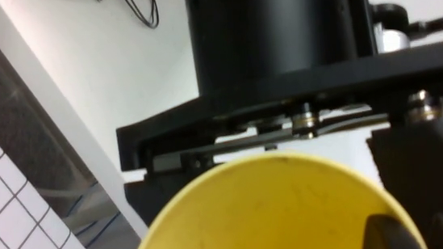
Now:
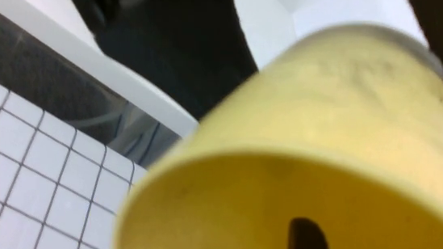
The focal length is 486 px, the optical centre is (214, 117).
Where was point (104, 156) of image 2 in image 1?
[65, 241]
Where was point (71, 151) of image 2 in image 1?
[37, 227]
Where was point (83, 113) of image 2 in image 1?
[45, 182]
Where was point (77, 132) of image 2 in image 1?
[49, 209]
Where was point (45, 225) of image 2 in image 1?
out of view
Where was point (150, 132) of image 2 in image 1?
[106, 221]
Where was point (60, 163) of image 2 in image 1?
[24, 236]
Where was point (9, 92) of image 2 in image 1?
[3, 154]
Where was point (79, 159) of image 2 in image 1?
[42, 237]
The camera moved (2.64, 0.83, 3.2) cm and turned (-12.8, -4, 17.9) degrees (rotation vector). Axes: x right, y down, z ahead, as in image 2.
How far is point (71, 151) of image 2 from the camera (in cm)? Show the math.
In image 1: (37, 227)
Lens distortion: small
Corrected for the turn = (37, 227) rotated by (12.8, 4, -17.9) degrees = (103, 158)
Shift in x = 103 - 71 = 32 px
Pixels from centre = 103 - 214 = -111 px
Depth = (focal length · move right - pixels from centre · move ahead) / shift = (486 · 2.64 - (-111) · 3.2) / 32 = (1283.04 - (-355.2)) / 32 = 1638.24 / 32 = 51.2 cm
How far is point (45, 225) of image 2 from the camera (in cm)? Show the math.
In image 1: out of view, so can't triangulate
Estimated depth ≈ 44.0 cm
